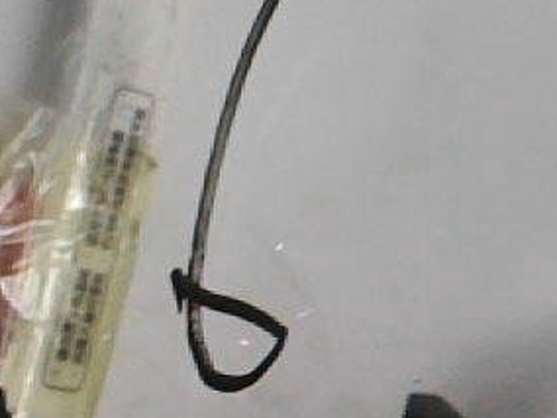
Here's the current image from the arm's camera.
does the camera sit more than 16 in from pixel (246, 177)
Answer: no
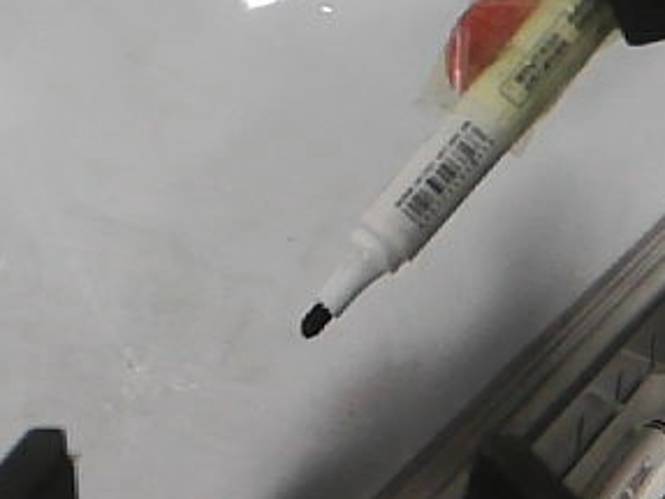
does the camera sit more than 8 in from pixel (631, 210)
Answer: yes
